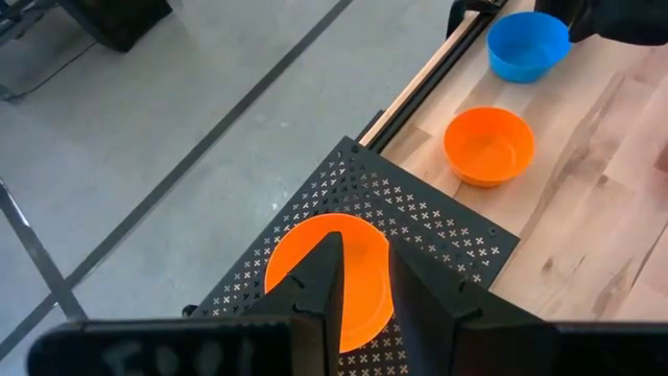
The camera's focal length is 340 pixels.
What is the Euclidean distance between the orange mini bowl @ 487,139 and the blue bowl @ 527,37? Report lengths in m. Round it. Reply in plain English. 0.21 m or so.
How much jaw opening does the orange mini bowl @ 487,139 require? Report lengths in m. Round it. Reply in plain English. I'd put it at 0.12 m.
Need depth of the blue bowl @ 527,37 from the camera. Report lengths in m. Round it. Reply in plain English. Somewhere near 0.56 m.
